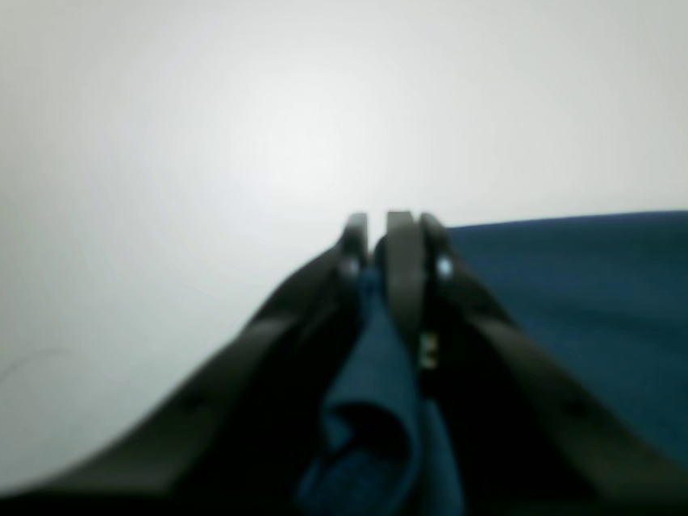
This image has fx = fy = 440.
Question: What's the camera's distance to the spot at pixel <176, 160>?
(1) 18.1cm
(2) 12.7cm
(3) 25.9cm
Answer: (2)

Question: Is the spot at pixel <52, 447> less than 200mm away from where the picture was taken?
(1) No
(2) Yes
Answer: (2)

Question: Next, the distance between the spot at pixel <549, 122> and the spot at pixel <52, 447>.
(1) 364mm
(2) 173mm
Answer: (2)

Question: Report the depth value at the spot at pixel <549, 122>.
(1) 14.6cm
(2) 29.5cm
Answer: (1)

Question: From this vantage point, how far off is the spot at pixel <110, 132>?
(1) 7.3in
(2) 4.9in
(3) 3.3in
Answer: (2)

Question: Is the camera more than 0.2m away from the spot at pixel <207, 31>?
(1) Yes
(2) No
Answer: (2)

